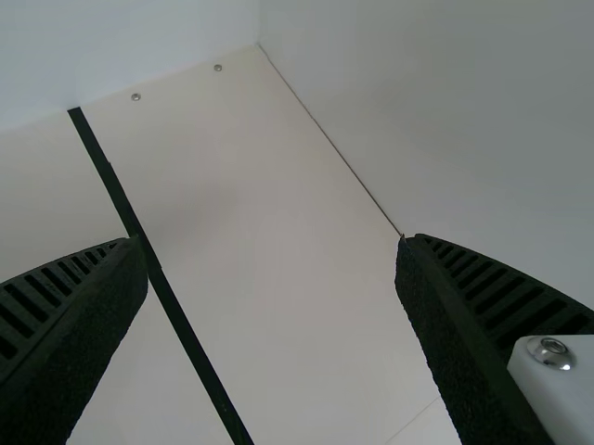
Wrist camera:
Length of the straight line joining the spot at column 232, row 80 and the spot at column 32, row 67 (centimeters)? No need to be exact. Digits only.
27

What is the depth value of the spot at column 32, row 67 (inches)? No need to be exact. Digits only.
18

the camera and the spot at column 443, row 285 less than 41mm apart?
no

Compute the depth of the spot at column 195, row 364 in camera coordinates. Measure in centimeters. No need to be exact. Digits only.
42

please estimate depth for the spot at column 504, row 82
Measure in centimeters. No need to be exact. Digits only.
30

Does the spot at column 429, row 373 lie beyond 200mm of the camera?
yes

